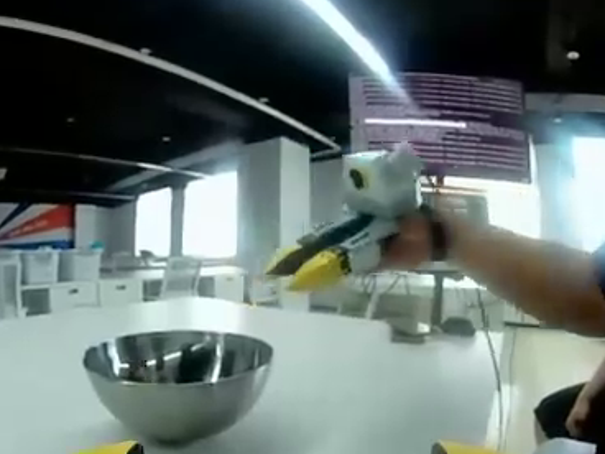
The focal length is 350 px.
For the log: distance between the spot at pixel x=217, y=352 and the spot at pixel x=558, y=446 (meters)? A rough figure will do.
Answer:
0.50
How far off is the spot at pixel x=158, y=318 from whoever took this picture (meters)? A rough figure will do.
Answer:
0.93
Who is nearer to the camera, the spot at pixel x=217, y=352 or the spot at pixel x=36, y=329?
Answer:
spot at pixel x=217, y=352
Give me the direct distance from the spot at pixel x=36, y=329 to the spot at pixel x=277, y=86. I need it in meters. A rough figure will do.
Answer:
3.50
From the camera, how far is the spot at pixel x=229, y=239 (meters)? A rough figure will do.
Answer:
5.21
